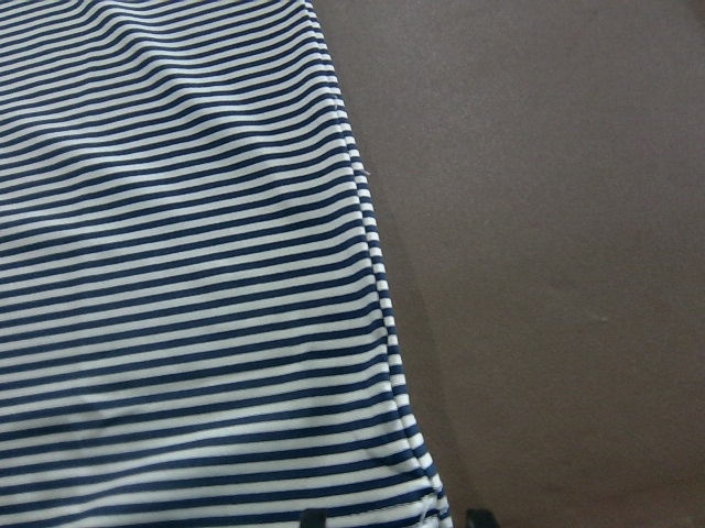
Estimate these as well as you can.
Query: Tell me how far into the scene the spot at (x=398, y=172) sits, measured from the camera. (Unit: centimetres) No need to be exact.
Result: 20
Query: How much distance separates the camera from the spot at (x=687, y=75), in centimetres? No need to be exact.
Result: 19
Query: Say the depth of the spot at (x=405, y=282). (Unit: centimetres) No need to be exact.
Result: 18
